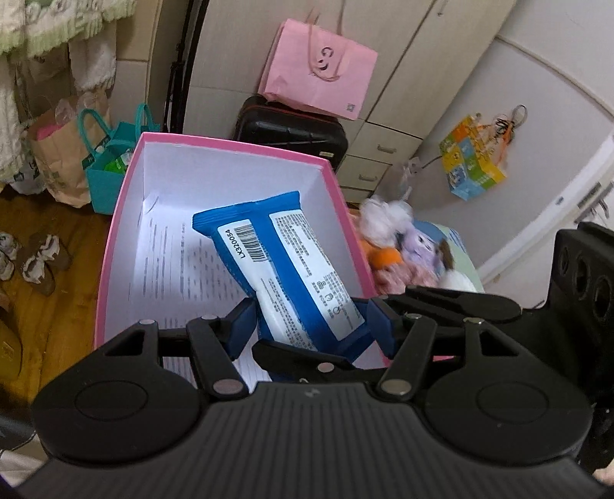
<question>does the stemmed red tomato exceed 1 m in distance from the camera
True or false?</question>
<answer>I can't tell, because I don't see any stemmed red tomato.</answer>
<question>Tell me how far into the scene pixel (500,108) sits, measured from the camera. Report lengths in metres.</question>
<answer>Pixel (500,108) sits 0.839 m from the camera.</answer>
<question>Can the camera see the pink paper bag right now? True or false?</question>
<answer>True.</answer>
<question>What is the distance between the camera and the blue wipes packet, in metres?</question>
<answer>From the lens, the blue wipes packet is about 0.159 m away.</answer>
